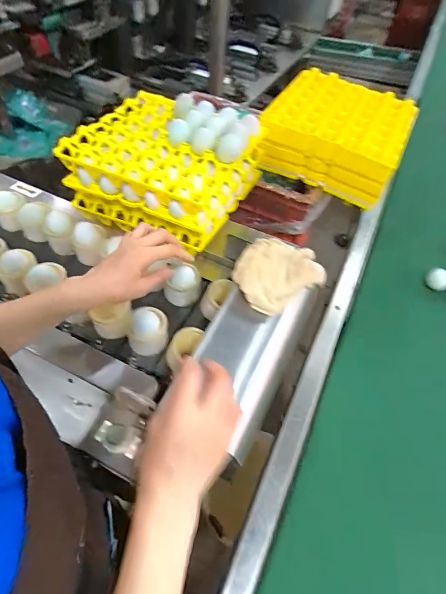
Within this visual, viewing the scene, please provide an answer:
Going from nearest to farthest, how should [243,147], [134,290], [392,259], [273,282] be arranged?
1. [134,290]
2. [273,282]
3. [243,147]
4. [392,259]

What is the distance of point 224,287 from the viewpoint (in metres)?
0.59

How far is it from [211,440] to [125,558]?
11.6 cm

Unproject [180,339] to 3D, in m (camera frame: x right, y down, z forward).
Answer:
(-0.065, 0.065, 0.537)

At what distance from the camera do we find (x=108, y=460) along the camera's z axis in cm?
47.2

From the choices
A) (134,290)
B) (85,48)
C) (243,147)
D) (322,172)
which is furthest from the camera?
(85,48)

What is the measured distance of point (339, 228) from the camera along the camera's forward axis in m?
2.14

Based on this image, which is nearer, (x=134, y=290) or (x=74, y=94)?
(x=134, y=290)

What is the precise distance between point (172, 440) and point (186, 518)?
7.1 centimetres

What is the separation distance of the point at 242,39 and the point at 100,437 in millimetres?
1899

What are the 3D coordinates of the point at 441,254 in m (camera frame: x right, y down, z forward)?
(0.575, -0.112, 0.917)

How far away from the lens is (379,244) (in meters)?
0.91

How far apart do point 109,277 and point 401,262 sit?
0.75m

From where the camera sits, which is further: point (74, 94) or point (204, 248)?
point (74, 94)

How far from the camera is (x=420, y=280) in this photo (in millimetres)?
846

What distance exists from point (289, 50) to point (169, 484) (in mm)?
2391

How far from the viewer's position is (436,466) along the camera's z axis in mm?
704

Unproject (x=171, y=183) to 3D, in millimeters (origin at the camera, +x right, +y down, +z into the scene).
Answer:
(-86, -188, 579)

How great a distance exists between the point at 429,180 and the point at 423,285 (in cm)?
49.4

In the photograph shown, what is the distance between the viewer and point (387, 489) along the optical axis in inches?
27.94

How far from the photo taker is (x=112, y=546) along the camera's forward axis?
0.46 meters

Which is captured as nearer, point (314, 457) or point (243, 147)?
point (243, 147)

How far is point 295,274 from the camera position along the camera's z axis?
0.55m
